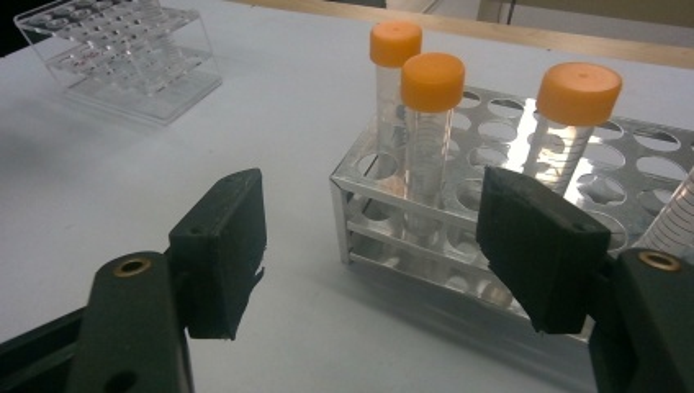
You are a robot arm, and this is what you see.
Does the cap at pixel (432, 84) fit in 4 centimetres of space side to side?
Yes.
